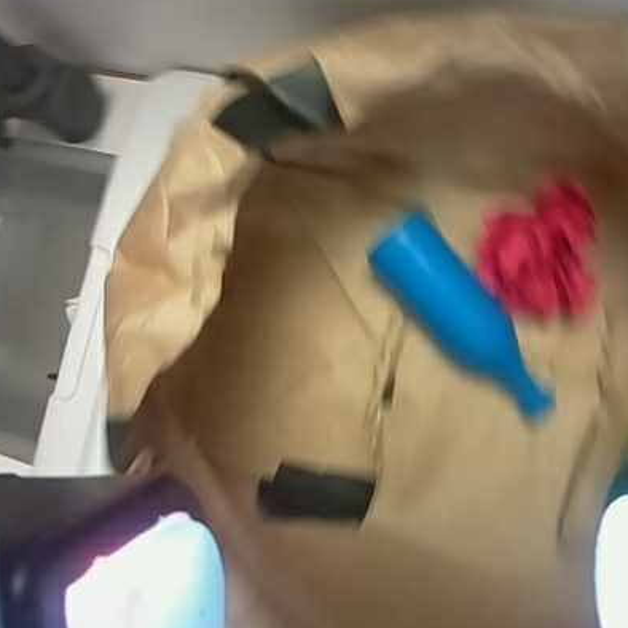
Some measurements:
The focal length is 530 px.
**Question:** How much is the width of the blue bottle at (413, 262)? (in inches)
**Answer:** approx. 1.3 inches

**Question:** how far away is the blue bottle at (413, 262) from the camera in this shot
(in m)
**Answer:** approx. 0.240 metres

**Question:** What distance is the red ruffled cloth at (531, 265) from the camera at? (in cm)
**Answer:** approx. 24.0 centimetres

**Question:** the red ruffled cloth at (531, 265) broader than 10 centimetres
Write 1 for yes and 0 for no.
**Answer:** 0

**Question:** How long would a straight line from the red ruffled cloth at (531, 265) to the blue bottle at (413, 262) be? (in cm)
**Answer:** approx. 5.4 centimetres

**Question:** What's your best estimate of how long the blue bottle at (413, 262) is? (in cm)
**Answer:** approx. 11.4 centimetres

